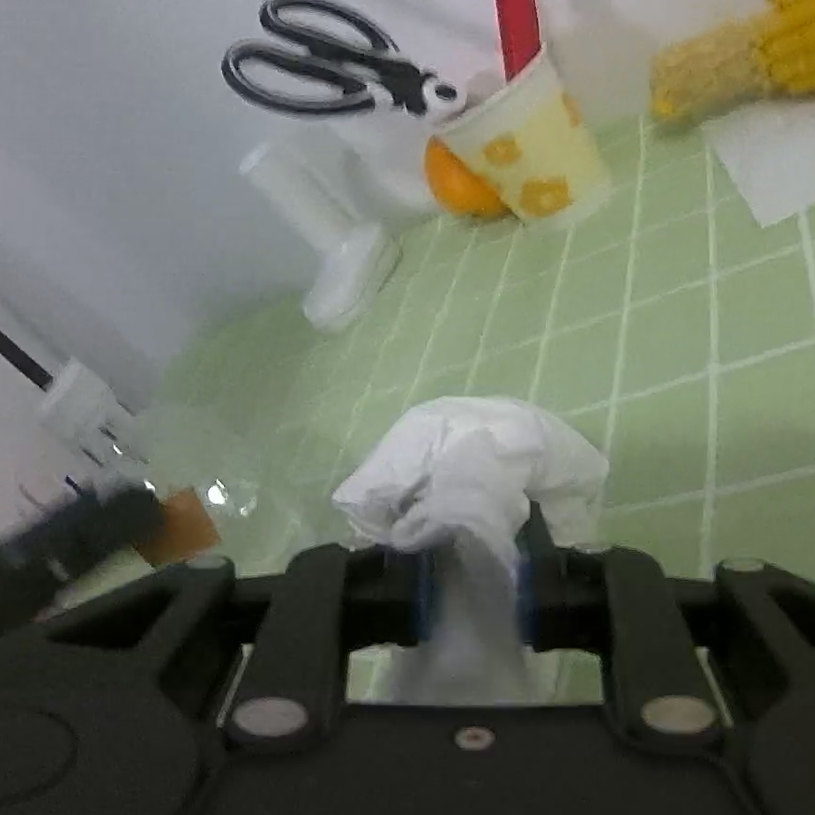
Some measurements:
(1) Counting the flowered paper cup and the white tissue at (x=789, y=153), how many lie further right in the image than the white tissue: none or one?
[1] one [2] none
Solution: [2]
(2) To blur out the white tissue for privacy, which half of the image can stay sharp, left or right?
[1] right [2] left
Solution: [2]
